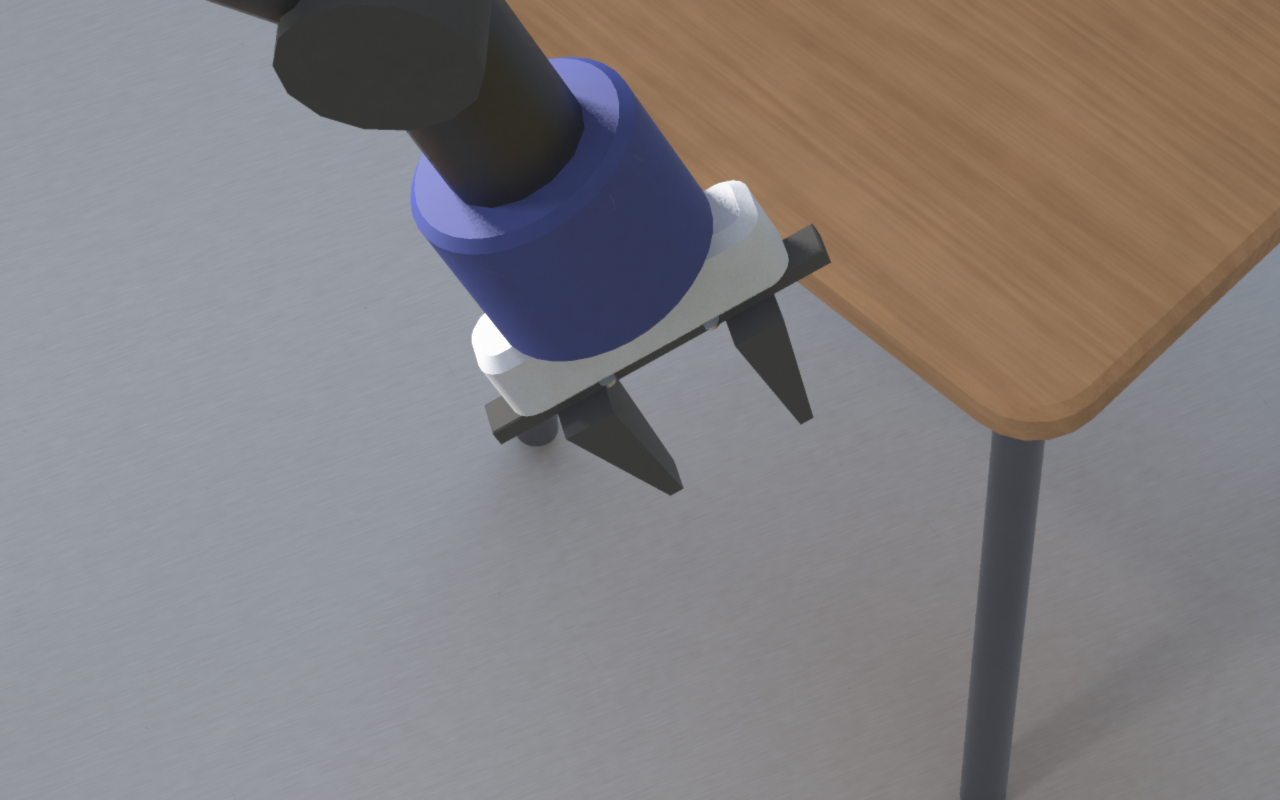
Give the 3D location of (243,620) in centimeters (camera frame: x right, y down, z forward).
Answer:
(-24.7, 13.7, 266.4)

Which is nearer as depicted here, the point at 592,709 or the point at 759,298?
the point at 759,298

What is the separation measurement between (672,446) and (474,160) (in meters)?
1.593

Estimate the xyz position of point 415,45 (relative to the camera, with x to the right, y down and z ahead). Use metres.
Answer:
(-0.057, -0.090, 1.089)

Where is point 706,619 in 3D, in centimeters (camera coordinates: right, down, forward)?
(4.1, 13.6, 265.7)

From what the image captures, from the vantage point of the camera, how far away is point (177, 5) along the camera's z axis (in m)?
2.921

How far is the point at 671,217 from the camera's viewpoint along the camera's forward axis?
1162 millimetres

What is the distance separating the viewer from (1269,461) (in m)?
2.709

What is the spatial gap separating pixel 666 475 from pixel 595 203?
5.05 inches

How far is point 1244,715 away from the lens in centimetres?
261.3

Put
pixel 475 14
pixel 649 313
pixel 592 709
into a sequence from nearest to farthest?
1. pixel 475 14
2. pixel 649 313
3. pixel 592 709

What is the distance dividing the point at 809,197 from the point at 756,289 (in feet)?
3.519

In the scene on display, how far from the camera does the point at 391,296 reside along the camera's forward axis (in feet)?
9.155

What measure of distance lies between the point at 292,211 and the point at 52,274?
16.3cm

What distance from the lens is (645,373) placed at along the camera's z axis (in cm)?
275.4

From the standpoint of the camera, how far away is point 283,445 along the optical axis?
2.732 m

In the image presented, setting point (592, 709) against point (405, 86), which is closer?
point (405, 86)

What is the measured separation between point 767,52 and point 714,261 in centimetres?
114.1

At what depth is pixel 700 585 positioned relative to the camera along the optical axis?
267.0 cm

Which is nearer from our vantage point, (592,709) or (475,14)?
(475,14)

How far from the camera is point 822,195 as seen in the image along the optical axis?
7.434 feet

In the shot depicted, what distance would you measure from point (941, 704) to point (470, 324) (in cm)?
40.8

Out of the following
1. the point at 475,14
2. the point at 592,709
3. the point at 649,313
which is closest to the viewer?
the point at 475,14
